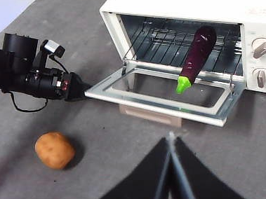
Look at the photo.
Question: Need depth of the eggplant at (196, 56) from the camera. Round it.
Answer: Approx. 61 centimetres

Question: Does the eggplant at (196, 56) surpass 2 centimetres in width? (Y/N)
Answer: Y

